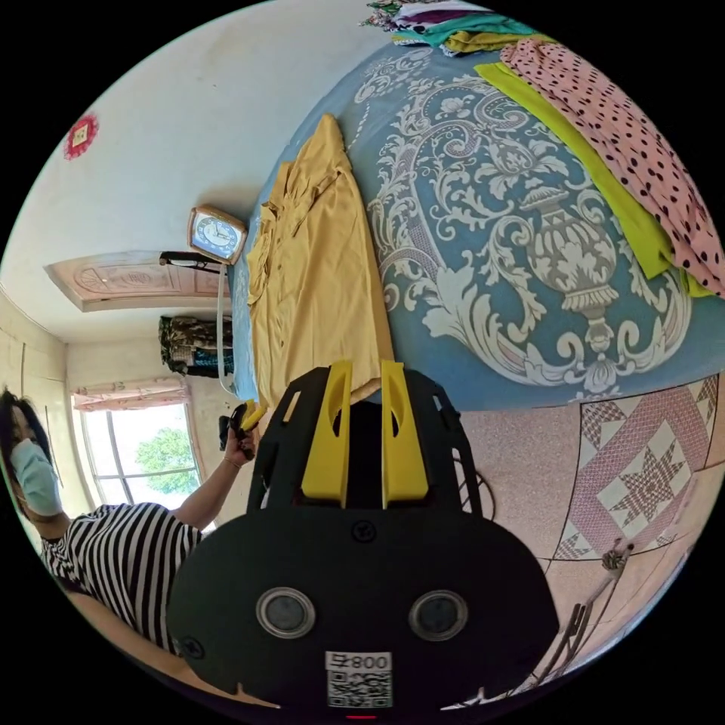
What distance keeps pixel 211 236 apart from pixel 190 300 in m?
1.466

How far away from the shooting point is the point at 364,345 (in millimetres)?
292

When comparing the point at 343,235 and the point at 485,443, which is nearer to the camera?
the point at 343,235

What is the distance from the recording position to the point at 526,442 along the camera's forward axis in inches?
23.57

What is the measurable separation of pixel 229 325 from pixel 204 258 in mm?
1291

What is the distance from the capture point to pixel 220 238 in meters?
1.034

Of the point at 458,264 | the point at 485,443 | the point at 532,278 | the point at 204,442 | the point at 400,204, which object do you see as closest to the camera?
the point at 532,278

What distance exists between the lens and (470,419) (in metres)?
0.764

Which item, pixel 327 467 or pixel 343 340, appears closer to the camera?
pixel 327 467

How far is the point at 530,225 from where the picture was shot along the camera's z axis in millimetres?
125

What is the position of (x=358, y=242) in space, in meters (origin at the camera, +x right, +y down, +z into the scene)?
(-0.008, -0.201, 0.301)

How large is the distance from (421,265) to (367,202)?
176 millimetres

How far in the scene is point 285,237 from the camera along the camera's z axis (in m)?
0.542

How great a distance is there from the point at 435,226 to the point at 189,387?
3.865 metres

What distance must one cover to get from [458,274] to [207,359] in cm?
321.3

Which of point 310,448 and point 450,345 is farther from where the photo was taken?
point 450,345

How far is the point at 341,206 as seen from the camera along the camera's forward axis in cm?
31.6

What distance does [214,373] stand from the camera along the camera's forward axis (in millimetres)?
2738

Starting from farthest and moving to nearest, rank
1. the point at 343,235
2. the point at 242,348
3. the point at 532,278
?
the point at 242,348, the point at 343,235, the point at 532,278

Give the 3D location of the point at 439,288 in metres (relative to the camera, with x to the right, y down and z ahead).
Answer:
(0.080, -0.084, 0.205)

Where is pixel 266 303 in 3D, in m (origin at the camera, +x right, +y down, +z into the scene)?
(-0.331, -0.222, 0.662)

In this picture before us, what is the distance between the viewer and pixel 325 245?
1.192ft

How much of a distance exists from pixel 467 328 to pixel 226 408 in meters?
3.878
